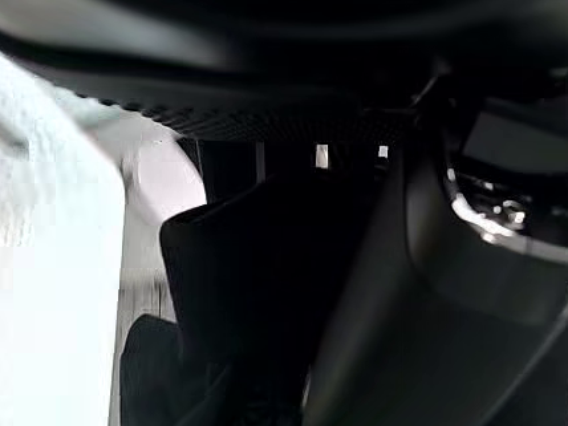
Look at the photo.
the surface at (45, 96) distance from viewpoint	14.2 inches
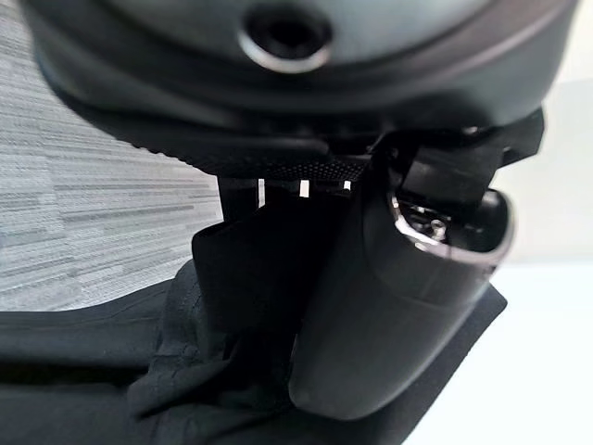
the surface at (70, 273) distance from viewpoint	23.1 inches
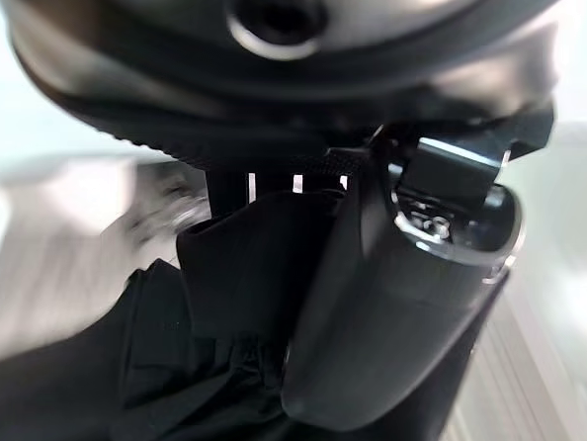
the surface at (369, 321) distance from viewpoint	2.4 inches
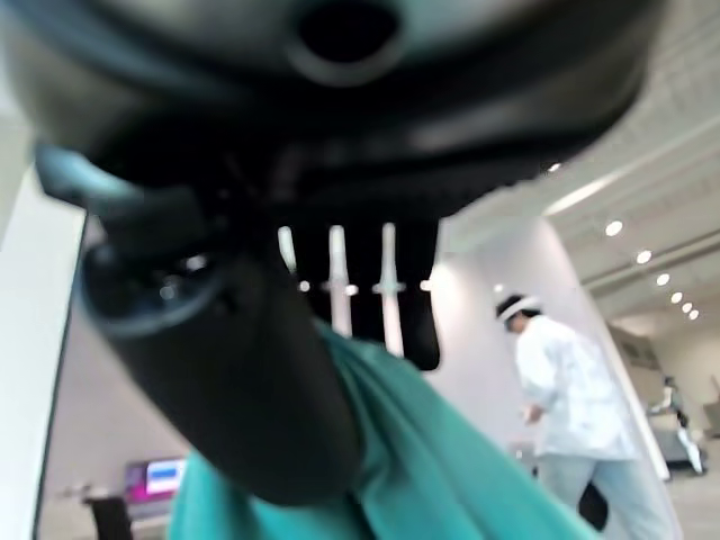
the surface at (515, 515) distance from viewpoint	2.8 inches
